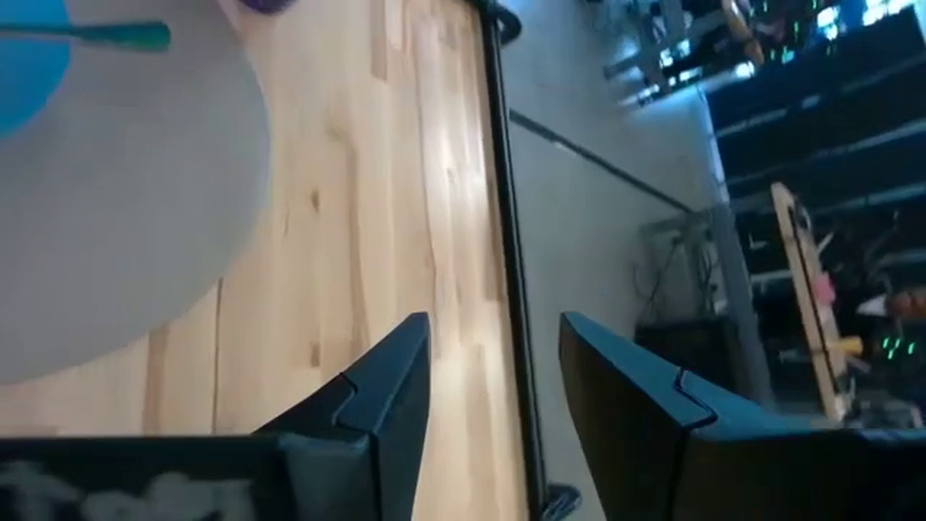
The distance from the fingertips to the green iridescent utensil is 29.6 cm.
